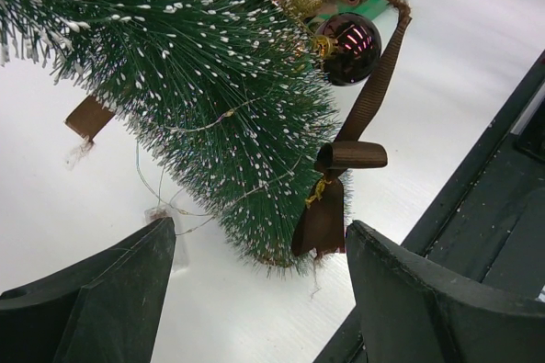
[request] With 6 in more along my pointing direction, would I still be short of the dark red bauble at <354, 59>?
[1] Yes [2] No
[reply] [2]
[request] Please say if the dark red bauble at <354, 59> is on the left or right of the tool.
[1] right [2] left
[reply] [1]
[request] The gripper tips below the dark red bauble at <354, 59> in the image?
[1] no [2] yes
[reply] [2]
